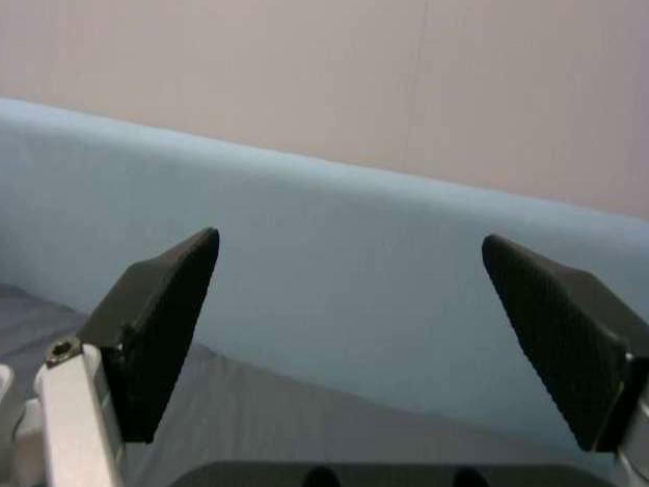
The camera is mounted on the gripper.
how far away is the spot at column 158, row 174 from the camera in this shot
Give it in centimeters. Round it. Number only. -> 44
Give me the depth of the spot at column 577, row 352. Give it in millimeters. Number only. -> 87
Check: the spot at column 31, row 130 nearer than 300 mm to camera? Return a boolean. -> false
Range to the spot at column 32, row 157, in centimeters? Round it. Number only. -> 47
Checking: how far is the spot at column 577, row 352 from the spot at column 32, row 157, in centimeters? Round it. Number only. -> 62
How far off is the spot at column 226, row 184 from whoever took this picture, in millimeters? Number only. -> 428
